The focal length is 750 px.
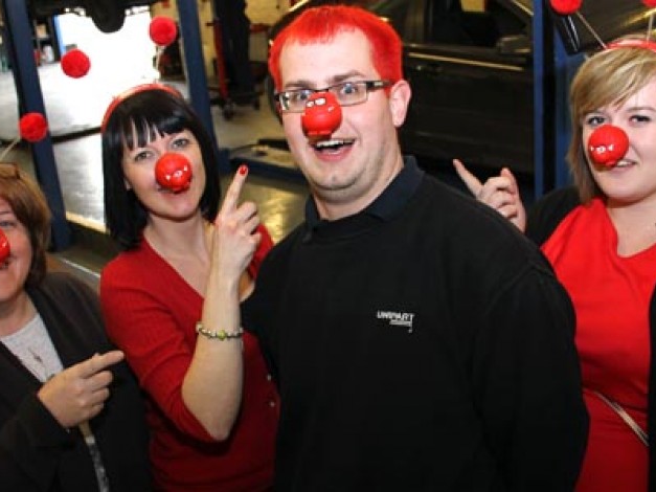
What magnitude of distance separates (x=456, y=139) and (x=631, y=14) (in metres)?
2.60

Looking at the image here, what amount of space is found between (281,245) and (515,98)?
3.34 meters

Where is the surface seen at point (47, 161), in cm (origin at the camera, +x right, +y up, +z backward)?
(-198, 60, -531)

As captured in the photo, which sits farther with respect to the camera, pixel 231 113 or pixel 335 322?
pixel 231 113

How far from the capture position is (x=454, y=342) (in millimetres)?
1223

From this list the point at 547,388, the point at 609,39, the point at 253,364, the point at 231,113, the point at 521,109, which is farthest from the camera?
the point at 231,113

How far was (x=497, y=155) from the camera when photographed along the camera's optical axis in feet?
15.7

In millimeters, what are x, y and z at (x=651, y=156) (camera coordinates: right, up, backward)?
(630, 174, -1452)

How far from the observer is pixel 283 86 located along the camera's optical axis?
1375 mm

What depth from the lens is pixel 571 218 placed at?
1.69 meters

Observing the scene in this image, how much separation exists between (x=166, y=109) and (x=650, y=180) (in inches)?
42.1

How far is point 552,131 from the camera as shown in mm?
3074

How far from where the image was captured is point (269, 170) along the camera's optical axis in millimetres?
6302

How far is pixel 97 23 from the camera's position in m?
5.18

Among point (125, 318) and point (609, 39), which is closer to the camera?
point (125, 318)

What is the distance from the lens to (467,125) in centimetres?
485

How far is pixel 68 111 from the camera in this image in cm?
993

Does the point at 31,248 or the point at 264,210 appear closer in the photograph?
the point at 31,248

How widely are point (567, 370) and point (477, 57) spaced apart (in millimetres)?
3735

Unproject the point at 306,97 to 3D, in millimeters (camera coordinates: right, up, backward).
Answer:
(-39, 262, -1325)

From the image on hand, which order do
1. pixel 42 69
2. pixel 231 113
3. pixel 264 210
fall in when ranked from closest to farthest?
1. pixel 264 210
2. pixel 231 113
3. pixel 42 69

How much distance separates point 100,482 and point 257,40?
10.1m

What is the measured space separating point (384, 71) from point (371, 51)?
0.14 feet
